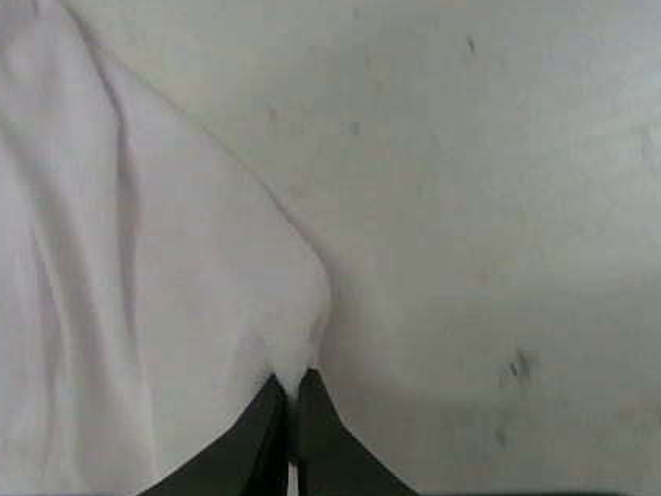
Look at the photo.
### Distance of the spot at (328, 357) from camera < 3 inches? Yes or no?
no

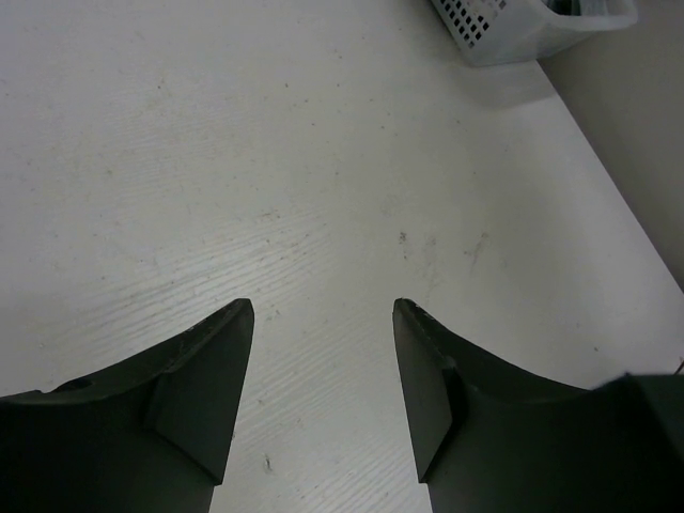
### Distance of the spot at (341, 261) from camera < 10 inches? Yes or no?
no

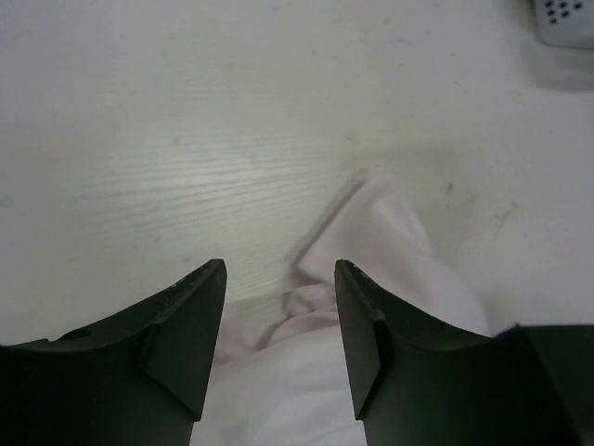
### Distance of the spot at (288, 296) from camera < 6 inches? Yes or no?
no

